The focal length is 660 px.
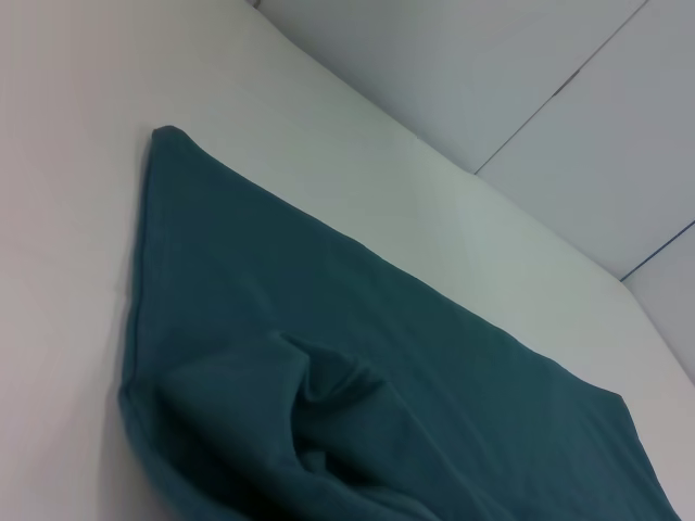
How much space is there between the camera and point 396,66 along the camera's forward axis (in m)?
0.88

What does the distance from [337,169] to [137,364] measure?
0.37m

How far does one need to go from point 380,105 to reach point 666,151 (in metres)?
0.45

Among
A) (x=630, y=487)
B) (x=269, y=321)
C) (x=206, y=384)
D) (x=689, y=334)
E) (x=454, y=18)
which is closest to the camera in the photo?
(x=206, y=384)

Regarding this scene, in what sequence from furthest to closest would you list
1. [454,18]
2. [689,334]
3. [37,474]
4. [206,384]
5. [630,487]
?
[689,334] > [454,18] > [630,487] > [206,384] > [37,474]

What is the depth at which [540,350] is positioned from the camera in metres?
0.66

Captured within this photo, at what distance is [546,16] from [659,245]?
47.9 cm

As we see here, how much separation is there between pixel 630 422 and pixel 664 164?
0.52 m

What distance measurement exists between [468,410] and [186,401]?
9.48 inches

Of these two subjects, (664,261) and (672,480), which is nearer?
(672,480)

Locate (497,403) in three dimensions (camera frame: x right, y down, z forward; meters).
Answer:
(0.121, 0.106, 0.508)

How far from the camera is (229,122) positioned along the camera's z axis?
0.54 m

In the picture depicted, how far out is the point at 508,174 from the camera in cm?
100.2

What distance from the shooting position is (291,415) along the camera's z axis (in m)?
0.34

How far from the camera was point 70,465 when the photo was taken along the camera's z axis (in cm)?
24.1

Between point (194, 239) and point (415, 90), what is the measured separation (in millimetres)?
588

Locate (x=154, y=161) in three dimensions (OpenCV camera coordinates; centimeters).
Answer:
(-11.6, -6.5, 41.5)

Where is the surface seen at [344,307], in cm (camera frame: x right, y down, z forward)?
(0.3, 2.9, 45.2)

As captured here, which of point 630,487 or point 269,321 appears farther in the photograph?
point 630,487

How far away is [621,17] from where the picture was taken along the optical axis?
872 mm

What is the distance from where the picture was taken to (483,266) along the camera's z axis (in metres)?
0.72

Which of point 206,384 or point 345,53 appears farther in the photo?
point 345,53

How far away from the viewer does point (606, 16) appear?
86.8 centimetres
